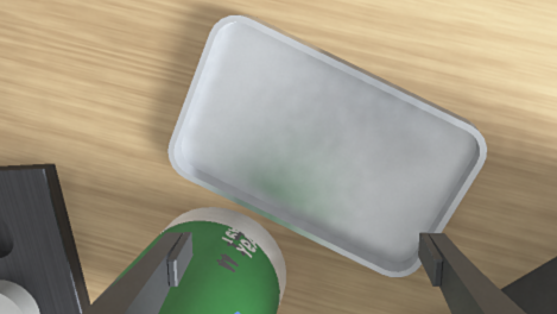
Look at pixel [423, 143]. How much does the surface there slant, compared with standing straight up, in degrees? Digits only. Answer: 90
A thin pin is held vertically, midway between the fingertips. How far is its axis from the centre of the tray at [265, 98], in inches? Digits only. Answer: 0.3
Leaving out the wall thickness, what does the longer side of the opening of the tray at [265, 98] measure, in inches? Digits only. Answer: 4.7
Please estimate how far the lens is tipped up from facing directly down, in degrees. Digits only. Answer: 22
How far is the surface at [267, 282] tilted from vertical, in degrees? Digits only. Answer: 0
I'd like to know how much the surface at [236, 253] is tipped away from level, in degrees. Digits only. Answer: 90
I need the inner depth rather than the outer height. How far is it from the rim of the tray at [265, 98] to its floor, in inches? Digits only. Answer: 0.3
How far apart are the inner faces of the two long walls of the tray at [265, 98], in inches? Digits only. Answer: 2.8
